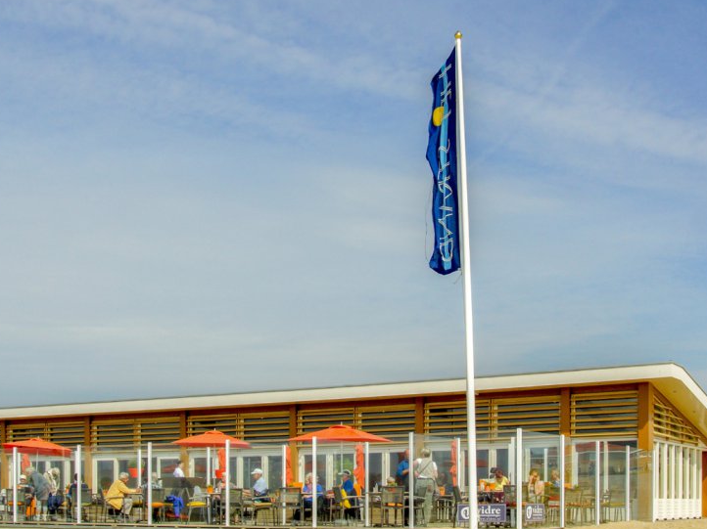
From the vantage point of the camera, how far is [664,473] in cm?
2653

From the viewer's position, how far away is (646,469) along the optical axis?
2304 cm

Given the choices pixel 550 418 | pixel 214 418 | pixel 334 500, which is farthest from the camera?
pixel 214 418

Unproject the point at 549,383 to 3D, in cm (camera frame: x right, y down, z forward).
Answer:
(438, 267, 2574)

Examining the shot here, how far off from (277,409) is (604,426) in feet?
28.9

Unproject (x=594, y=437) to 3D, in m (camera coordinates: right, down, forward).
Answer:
(5.28, 3.79, 25.23)

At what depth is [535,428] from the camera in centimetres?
2648

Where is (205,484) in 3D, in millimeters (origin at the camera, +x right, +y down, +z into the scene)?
(-2856, 4241, 22149)

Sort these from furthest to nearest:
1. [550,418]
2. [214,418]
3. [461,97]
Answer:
1. [214,418]
2. [550,418]
3. [461,97]

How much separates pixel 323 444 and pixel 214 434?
5346 mm

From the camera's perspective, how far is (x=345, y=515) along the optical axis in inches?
805

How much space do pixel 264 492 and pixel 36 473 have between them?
19.8ft

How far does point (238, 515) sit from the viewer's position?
2158cm

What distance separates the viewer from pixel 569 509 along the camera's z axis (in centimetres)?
2004

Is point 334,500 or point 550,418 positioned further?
point 550,418

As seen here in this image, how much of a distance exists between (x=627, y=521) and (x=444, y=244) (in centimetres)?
759

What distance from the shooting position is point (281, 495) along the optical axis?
2108cm

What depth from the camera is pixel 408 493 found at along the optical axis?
1970 cm

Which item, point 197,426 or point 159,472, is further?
point 197,426

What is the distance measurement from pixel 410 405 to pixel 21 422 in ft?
43.7

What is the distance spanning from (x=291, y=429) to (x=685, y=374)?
9978 mm

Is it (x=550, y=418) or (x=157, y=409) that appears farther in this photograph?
(x=157, y=409)

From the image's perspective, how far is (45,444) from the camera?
1103 inches
